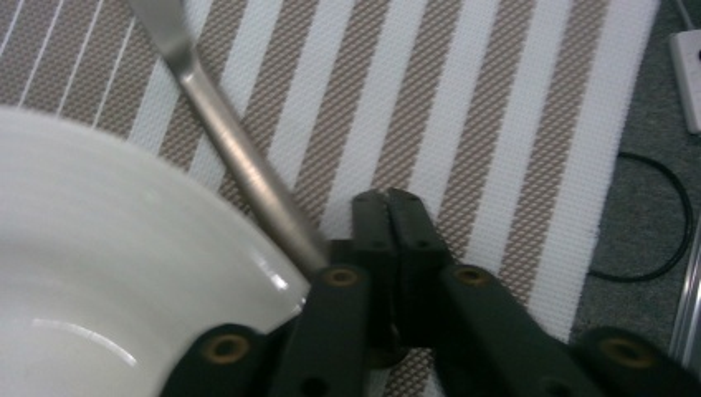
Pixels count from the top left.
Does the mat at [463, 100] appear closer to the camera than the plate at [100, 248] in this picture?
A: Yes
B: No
B
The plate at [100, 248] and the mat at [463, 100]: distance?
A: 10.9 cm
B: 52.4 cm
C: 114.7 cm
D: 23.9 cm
A
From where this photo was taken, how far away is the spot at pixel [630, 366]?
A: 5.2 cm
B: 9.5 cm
A
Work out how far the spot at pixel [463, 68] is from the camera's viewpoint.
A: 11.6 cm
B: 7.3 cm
A
